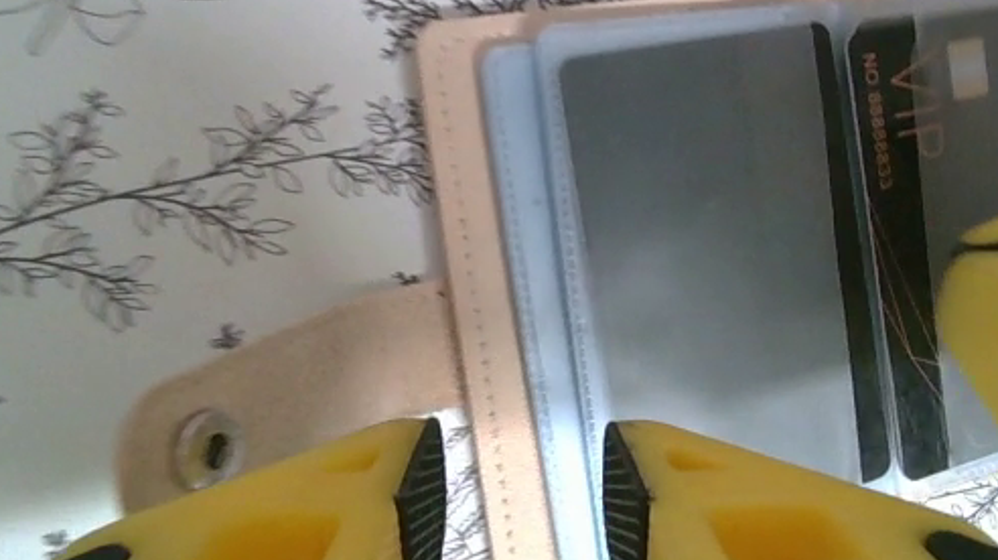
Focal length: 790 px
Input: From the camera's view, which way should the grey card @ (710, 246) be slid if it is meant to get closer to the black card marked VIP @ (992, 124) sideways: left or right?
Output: right
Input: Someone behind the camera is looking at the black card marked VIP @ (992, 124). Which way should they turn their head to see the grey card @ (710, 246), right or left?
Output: left
